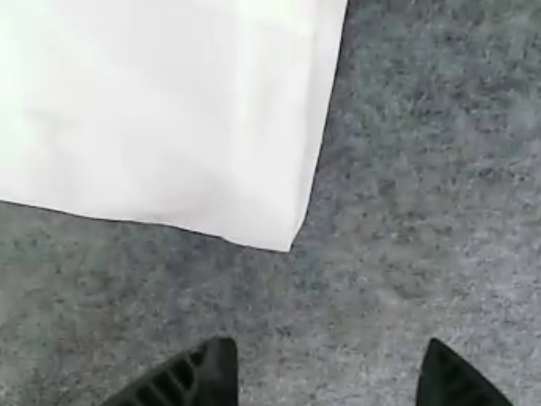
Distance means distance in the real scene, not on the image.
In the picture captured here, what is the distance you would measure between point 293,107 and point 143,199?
5.1 centimetres

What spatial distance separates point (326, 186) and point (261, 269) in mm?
33

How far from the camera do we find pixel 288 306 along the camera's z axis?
8.87 inches

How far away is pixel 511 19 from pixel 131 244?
12.5 centimetres

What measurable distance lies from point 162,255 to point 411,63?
0.302 ft

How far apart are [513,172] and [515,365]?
0.223ft

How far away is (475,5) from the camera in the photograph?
0.193 meters

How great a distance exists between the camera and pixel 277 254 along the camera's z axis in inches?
8.60

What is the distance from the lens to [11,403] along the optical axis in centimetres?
23.7

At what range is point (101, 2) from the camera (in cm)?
19.0

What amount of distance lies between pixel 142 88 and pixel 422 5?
7.9 centimetres

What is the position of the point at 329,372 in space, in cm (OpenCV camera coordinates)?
(2.0, 5.6, 23.4)

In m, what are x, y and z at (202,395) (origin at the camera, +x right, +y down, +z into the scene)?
(-0.011, 0.032, 0.116)

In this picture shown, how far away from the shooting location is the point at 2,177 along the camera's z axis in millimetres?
207

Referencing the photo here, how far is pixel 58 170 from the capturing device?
0.679 ft

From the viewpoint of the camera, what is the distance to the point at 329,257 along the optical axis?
0.719 ft

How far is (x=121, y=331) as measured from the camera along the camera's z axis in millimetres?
227

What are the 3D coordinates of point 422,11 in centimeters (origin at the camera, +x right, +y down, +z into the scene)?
(4.0, -5.1, 19.3)
